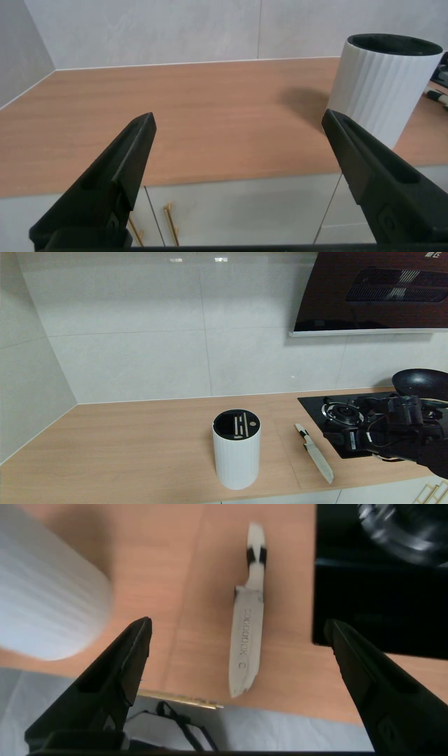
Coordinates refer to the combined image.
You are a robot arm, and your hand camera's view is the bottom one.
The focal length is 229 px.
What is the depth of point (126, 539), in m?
0.41
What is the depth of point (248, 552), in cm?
35.5
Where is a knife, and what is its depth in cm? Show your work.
Location: (246, 637)
Opposite edges: (233, 609), (263, 611)
Size in the image = sqrt((263 - 233)^2 + (611 - 609)^2) = 30 px
True size: about 4.4 cm
Distance from the camera = focal length * true size / size in the image = 229 * 4.4 / 30 = 33.6 cm
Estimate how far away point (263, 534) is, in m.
0.38
